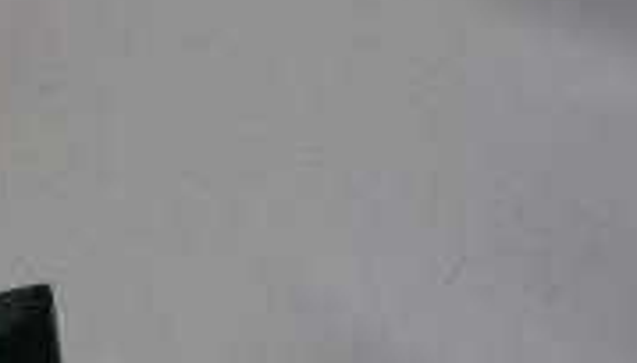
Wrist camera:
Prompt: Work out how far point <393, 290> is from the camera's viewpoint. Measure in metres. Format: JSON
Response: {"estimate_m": 0.151}

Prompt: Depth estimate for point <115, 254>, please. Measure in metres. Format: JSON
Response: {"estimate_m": 0.175}

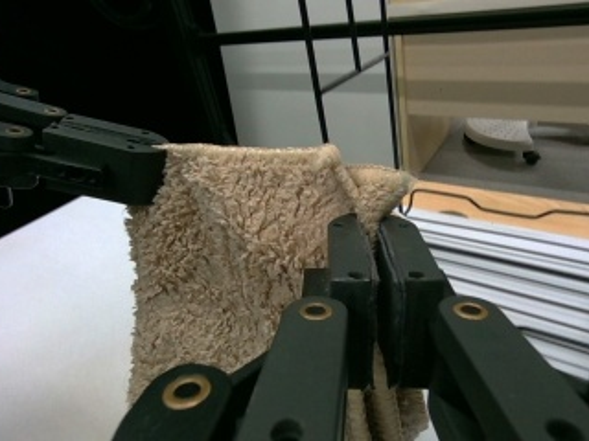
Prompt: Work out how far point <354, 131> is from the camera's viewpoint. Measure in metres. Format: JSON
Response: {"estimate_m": 1.566}

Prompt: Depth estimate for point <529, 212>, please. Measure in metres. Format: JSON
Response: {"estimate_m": 0.431}

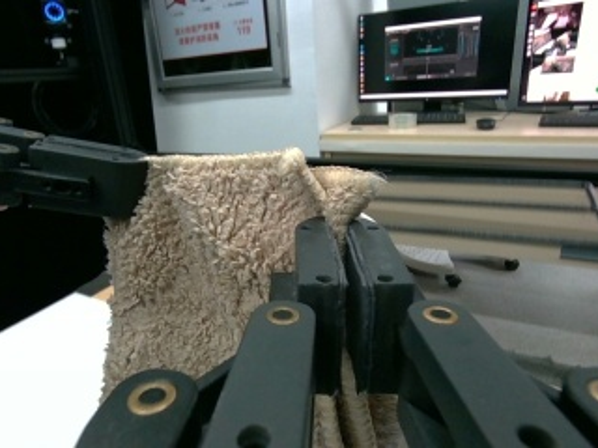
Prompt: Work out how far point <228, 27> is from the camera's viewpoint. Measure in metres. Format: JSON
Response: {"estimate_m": 1.492}

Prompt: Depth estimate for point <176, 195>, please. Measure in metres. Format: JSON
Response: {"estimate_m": 0.155}

